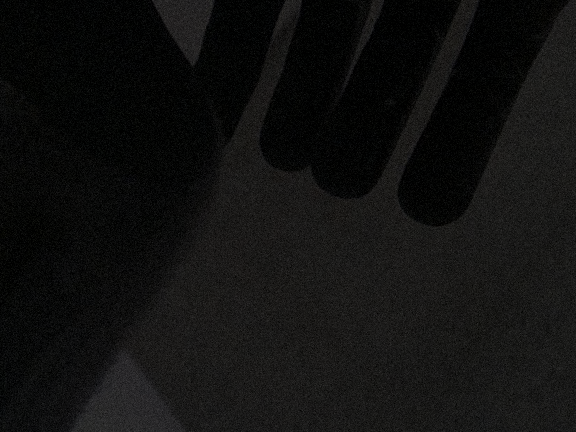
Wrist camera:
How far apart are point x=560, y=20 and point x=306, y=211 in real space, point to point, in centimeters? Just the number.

45.0

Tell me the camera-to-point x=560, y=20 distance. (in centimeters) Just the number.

77.8

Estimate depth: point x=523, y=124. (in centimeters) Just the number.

75.0

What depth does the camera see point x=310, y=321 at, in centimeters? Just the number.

78.3

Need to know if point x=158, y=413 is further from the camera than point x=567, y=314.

yep

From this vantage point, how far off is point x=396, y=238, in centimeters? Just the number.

77.1

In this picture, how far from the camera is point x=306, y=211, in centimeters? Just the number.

85.2

